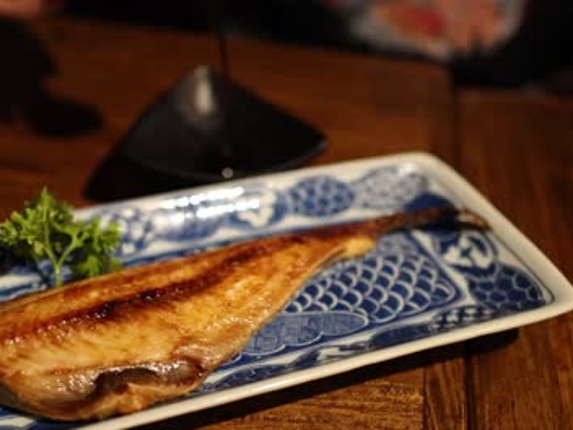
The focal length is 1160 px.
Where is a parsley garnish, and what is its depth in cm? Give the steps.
Pixel: (59, 238)
Opposite edges: (4, 222), (119, 263)
Size in the image = √((119 - 4)² + (263 - 222)²) = 122 px
True size ≈ 5.6 cm
Depth = focal length · true size / size in the image = 1160 · 5.6 / 122 = 53.2 cm
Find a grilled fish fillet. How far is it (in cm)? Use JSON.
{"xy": [140, 321], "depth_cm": 48.8}
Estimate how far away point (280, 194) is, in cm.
59.5
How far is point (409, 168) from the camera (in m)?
0.61
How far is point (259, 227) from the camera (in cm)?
58.4
